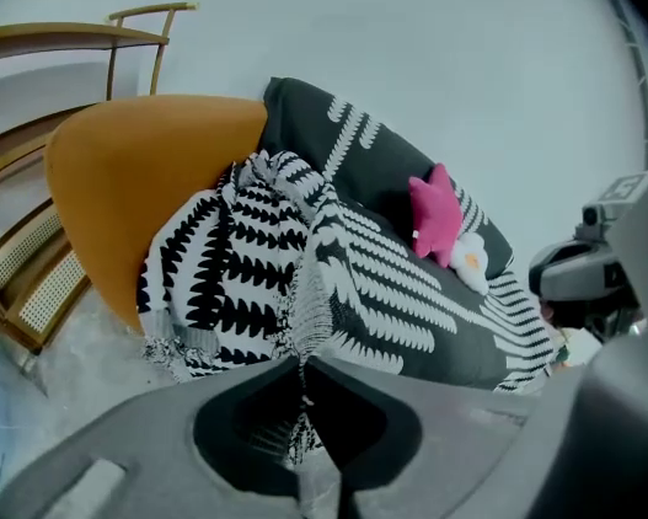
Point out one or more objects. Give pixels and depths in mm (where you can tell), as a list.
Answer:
- flower-shaped plush (470, 256): 756 mm
- pink cushion (434, 210): 561 mm
- sofa (116, 176)

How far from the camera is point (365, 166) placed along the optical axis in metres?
0.605

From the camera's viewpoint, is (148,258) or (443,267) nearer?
(148,258)

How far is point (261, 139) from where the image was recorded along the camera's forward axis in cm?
47.0

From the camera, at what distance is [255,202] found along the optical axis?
0.349 m

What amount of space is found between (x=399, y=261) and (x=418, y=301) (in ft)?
0.390

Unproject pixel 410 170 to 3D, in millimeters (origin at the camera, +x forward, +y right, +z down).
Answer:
(629, 321, -329)

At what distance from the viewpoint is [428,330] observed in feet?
1.148

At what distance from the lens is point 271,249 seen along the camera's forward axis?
10.58 inches

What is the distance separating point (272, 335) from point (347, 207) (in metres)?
0.448

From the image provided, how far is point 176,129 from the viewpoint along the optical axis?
15.4 cm

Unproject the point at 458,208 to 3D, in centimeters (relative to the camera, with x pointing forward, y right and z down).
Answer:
(58.5, 47.8, -18.2)

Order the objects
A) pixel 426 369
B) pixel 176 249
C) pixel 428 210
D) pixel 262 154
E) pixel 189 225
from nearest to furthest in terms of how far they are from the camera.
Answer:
1. pixel 176 249
2. pixel 189 225
3. pixel 426 369
4. pixel 262 154
5. pixel 428 210

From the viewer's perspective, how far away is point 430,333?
34.6cm

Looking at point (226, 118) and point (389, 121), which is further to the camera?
point (389, 121)

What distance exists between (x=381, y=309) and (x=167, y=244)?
1.135ft

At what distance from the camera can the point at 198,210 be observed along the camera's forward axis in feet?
0.829

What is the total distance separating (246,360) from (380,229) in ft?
1.660
